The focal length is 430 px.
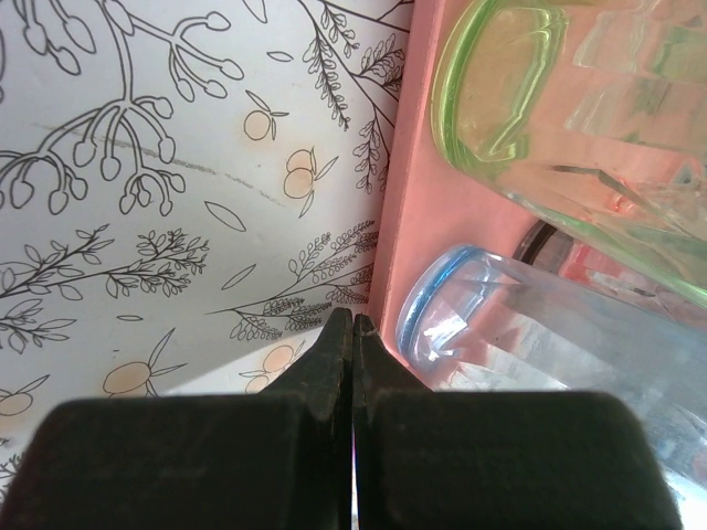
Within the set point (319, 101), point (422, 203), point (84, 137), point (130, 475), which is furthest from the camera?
point (422, 203)

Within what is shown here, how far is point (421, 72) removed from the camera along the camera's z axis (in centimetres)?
11.6

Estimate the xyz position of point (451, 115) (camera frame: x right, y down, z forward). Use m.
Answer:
(0.032, -0.047, 0.134)

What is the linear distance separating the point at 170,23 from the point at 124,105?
17 millimetres

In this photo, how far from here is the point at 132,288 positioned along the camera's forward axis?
97mm

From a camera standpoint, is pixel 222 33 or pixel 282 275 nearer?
pixel 222 33

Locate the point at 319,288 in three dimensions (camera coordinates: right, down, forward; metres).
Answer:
(-0.010, 0.007, 0.141)

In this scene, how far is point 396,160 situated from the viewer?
131 millimetres

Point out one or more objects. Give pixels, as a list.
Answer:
- green glass [519,99]
- blue glass [464,309]

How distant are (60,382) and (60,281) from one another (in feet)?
0.085

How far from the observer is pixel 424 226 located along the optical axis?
0.160 meters

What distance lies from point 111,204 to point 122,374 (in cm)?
4.5

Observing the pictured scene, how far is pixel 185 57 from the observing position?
0.083m

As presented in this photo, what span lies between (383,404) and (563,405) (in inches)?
0.56

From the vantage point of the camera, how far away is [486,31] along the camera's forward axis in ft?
0.408

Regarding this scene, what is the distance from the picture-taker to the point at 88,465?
3.1cm

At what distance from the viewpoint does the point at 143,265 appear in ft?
0.317
